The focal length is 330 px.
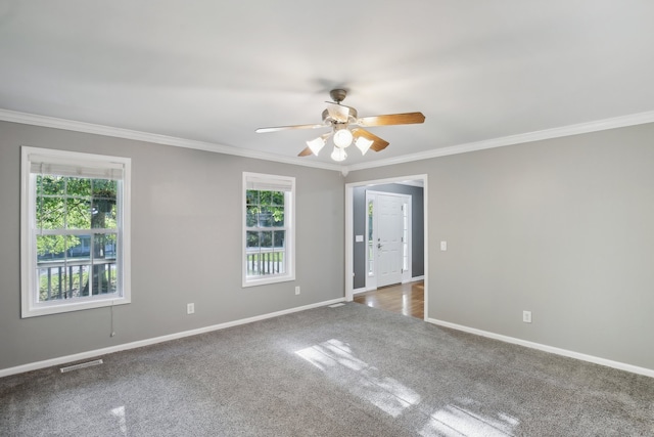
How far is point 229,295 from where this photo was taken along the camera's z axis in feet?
14.1

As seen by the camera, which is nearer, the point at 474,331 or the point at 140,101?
the point at 140,101

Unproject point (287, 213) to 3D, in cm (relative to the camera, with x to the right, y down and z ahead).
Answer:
(-60, -8, 498)

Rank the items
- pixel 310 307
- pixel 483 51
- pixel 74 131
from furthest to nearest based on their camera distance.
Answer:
pixel 310 307 → pixel 74 131 → pixel 483 51

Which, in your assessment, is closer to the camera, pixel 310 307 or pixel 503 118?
pixel 503 118

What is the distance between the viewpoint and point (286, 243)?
497 centimetres

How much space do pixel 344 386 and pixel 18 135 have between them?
365 cm

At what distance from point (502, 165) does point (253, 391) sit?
3.56 m

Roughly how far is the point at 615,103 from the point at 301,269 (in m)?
4.03

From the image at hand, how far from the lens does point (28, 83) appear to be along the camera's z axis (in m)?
2.33

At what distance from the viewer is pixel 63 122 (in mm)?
3143

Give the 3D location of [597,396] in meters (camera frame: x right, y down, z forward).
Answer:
(2.13, 1.40, 2.59)

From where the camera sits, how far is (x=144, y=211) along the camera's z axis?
3.64 meters

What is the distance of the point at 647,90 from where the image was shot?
2449 mm

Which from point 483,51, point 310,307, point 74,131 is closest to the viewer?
point 483,51

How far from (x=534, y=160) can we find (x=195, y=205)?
3.95 meters

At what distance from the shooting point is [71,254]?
11.0ft

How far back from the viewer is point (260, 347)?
357cm

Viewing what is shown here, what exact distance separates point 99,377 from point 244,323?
5.71 ft

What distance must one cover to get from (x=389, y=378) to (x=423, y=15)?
271 centimetres

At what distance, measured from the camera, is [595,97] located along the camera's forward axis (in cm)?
260

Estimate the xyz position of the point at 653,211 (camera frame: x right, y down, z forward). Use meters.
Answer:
(2.92, -0.06, 2.94)
